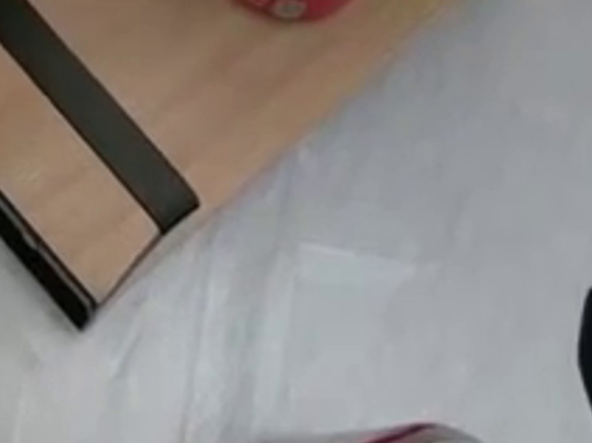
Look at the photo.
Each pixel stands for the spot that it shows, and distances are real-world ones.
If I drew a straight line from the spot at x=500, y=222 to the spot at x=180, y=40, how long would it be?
6.9 in
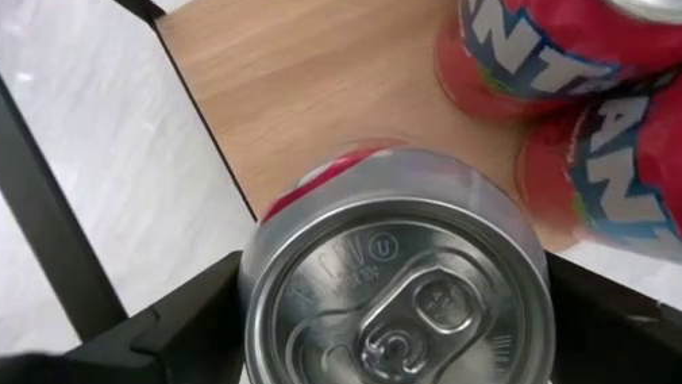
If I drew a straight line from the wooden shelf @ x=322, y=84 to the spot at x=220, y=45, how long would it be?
2.1 in
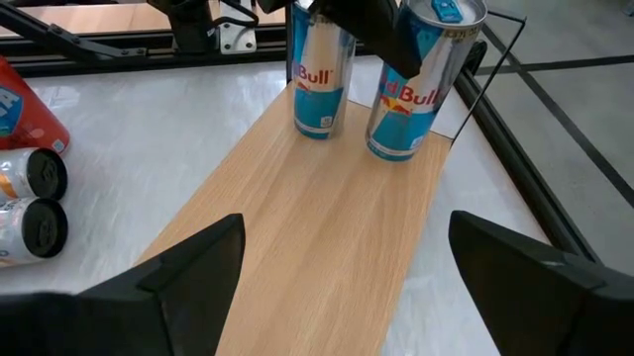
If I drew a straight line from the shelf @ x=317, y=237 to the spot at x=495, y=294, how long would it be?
7.7 in
